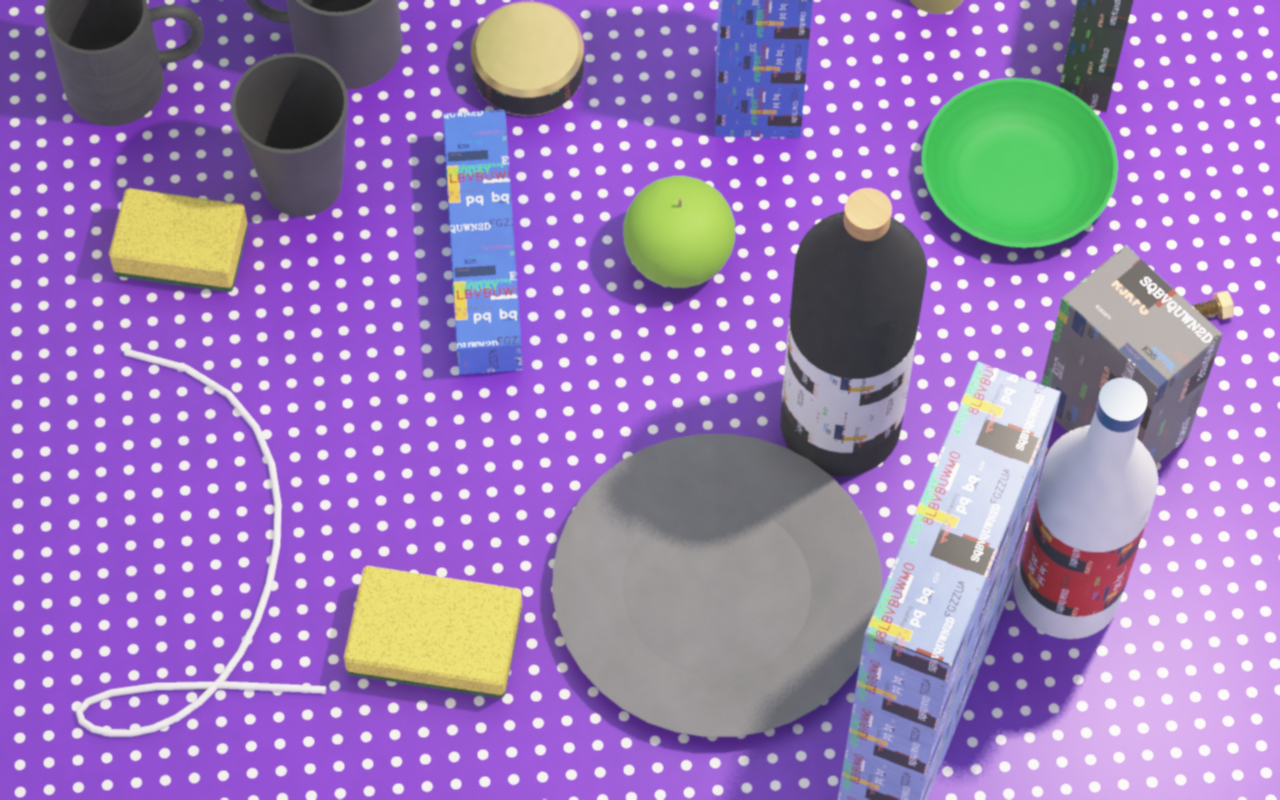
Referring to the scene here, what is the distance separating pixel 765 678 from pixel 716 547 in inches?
4.19

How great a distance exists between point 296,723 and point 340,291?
0.340m

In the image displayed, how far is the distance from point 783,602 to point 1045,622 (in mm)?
184

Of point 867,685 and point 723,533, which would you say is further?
point 723,533

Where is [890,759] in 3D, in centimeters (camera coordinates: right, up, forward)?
(16.3, -23.4, 223.1)

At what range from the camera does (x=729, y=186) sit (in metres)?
2.571

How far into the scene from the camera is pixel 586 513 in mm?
2435

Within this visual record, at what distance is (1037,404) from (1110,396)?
0.170 ft

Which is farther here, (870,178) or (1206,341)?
(870,178)

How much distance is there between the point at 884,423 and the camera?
2.406m

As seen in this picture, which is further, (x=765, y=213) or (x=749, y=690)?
(x=765, y=213)

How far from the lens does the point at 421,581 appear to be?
239.6 cm

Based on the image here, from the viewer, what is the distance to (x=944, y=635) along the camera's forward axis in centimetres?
207.0

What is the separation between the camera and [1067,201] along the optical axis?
2.561 metres

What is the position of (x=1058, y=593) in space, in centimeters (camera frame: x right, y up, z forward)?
(28.6, -13.2, 234.7)

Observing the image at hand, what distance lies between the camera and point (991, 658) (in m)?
2.403

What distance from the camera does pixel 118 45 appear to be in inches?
98.60
